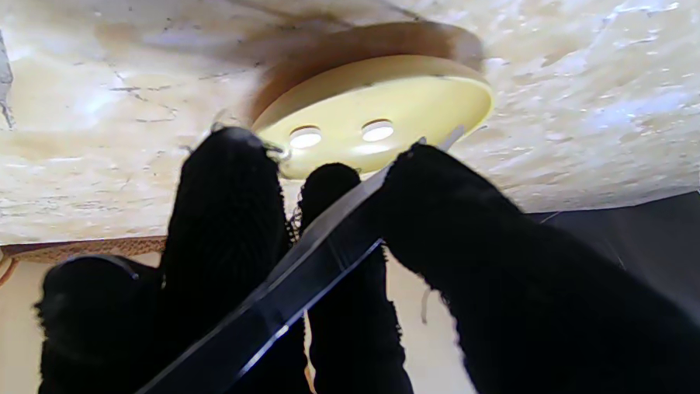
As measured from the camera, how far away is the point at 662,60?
223mm

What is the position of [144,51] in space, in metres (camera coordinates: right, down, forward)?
(-0.063, -0.045, 0.125)

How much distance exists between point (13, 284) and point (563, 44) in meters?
0.398

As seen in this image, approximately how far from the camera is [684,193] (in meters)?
0.774

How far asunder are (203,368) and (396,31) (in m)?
0.122

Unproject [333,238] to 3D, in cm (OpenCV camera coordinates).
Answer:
(-0.4, 0.9, 9.1)

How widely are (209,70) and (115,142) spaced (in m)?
0.070

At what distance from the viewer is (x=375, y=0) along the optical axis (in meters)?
0.129

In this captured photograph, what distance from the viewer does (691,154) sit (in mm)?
480

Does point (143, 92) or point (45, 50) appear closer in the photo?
point (45, 50)

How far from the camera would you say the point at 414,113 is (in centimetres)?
18.6

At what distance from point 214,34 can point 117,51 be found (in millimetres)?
30

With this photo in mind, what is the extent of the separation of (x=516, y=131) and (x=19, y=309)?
0.393 metres

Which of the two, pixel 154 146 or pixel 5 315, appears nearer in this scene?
pixel 154 146

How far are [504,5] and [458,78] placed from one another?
2.6 centimetres

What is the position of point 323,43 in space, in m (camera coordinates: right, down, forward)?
(-0.009, -0.050, 0.143)

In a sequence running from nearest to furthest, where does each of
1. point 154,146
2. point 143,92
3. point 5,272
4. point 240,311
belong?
point 240,311 < point 143,92 < point 154,146 < point 5,272

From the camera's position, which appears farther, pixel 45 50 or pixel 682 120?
pixel 682 120

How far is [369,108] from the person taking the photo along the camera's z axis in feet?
0.567

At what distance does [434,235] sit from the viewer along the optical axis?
0.257 ft

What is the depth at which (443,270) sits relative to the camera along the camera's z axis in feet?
0.249

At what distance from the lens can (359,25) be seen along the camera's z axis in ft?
0.456

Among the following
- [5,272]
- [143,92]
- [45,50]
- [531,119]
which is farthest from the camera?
[5,272]
